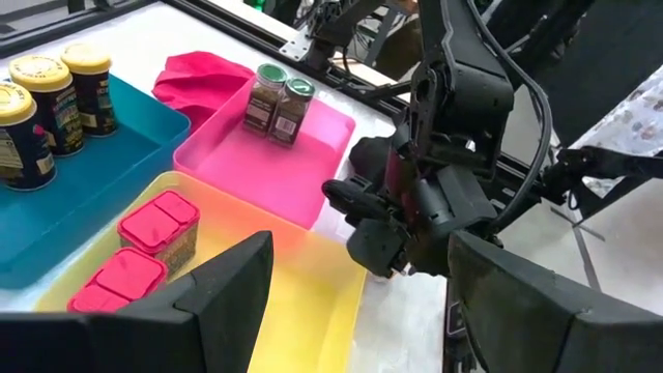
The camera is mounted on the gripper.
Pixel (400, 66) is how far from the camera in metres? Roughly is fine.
Approximately 2.2 m.
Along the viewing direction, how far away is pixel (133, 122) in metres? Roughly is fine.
Approximately 0.5 m.
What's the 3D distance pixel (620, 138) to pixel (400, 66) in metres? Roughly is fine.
Approximately 1.8 m.
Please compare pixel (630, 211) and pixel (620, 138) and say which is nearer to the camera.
Pixel (620, 138).
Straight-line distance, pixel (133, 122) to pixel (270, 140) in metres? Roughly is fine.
Approximately 0.2 m.
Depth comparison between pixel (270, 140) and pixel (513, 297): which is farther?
Pixel (270, 140).
